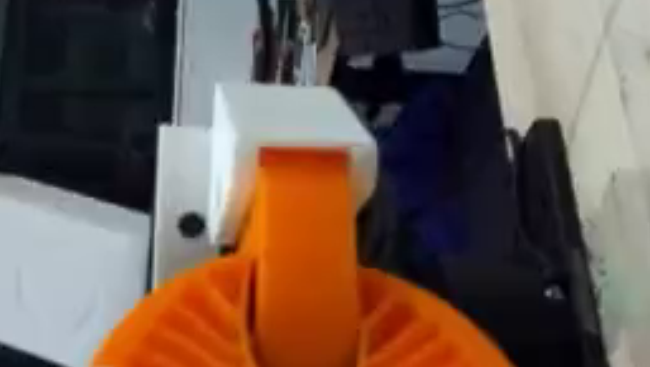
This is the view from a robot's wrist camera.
camera to the surface at 608,170 distance pls
Answer: 43.0 cm.
camera to the surface at 590,67 distance pls
Answer: 45.5 cm.
camera to the surface at 517,1 distance pls
Answer: 56.2 cm.
